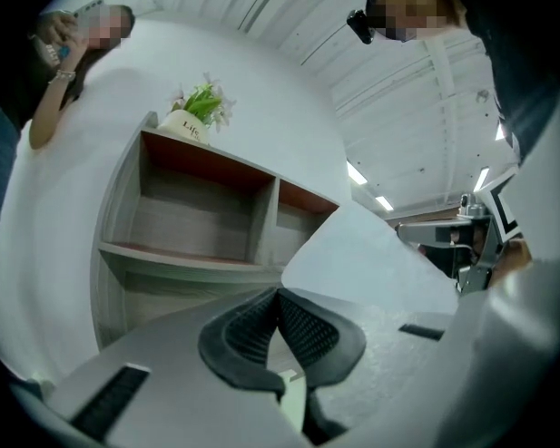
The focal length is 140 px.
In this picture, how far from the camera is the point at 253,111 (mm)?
483 mm

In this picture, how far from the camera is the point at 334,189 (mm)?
715 mm

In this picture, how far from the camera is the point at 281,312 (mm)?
97 mm

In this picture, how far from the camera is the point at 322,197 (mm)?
411 mm

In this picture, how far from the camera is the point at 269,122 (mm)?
521 mm

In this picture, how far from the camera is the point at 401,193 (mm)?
3439 mm

